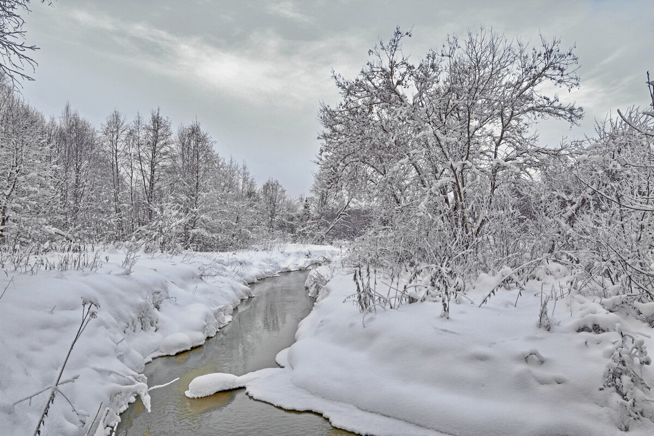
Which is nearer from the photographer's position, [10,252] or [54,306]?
[54,306]

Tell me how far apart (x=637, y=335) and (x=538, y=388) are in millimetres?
1012

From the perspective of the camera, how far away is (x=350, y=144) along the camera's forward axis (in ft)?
28.9

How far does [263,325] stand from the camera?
7797 mm

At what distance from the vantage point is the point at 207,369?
5.25 metres

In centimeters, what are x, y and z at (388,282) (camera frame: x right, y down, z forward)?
(127, 134, 698)

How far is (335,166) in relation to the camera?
31.2 ft

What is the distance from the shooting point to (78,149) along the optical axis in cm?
2083

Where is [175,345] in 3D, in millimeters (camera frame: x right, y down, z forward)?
(-2663, 2242, 5918)

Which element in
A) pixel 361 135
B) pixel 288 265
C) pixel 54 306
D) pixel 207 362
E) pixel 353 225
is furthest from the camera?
pixel 288 265

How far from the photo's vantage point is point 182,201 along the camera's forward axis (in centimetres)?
1833

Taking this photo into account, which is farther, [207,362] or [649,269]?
[207,362]

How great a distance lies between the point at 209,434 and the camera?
3.53 metres

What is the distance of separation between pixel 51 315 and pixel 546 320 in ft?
18.5

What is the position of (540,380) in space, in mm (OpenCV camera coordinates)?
(1967, 1496, 3102)

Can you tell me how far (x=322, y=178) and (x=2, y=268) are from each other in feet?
24.4

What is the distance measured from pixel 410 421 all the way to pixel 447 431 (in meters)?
0.38

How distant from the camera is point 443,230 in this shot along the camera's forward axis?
6465 mm

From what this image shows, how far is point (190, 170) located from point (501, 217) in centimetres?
1684

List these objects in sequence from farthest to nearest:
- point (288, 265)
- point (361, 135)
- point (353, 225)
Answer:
point (288, 265), point (353, 225), point (361, 135)

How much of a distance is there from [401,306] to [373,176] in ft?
18.0

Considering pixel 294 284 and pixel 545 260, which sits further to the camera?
pixel 294 284

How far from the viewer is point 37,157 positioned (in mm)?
13531
